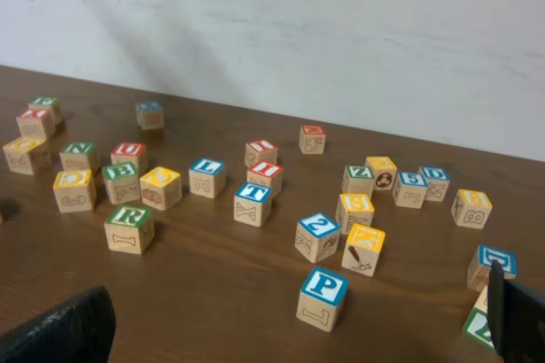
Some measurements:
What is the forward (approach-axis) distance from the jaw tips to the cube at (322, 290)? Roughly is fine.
15 cm

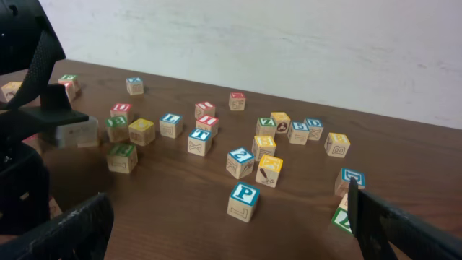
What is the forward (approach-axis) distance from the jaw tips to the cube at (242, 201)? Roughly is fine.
14 cm

